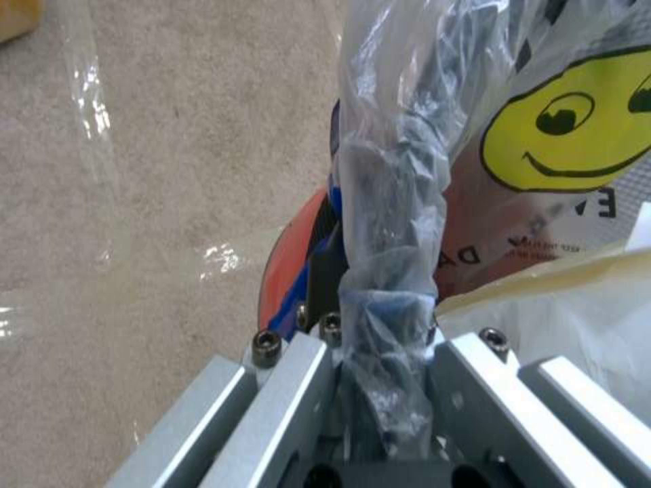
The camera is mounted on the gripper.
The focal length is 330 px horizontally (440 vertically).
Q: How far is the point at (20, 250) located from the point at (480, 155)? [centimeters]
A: about 50.9 centimeters
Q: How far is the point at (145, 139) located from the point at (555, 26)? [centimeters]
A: about 54.6 centimeters
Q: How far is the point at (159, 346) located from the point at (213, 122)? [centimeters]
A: about 29.9 centimeters
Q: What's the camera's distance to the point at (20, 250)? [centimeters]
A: about 40.0 centimeters
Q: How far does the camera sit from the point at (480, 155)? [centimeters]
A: about 16.1 centimeters
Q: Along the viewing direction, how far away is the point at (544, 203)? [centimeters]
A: about 16.9 centimeters
